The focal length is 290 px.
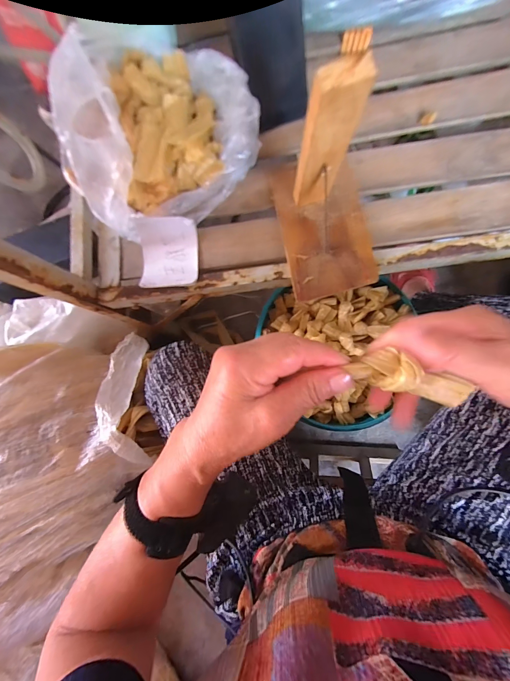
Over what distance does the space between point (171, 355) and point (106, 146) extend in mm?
257

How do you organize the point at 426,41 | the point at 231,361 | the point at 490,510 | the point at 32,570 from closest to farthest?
the point at 231,361 → the point at 490,510 → the point at 32,570 → the point at 426,41

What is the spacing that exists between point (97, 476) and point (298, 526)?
275 mm

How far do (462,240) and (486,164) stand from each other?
10.3cm

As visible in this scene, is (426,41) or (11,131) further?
(426,41)

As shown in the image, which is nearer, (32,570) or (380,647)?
(380,647)

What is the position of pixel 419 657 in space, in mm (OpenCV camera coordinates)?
(99, 191, 176)

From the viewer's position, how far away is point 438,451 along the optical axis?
0.353 metres

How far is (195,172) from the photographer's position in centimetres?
38.1

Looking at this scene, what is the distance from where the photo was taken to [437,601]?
0.217 m

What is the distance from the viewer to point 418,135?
1.651 feet

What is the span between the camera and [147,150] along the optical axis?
0.365 m

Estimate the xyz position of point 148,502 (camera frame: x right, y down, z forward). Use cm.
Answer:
(-7.6, 11.5, 20.8)

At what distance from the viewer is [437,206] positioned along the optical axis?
1.203 feet

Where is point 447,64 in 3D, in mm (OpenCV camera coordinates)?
(258, -369, 392)

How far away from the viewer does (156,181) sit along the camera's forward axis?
366 mm

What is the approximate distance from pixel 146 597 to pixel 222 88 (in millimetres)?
531

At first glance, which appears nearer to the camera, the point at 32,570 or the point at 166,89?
the point at 32,570

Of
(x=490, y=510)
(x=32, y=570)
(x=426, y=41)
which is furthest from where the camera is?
(x=426, y=41)

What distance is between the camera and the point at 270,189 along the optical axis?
38.7cm

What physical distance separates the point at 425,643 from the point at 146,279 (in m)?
0.426

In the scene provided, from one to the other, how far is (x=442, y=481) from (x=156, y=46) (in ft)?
2.240

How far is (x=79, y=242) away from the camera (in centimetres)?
40.3
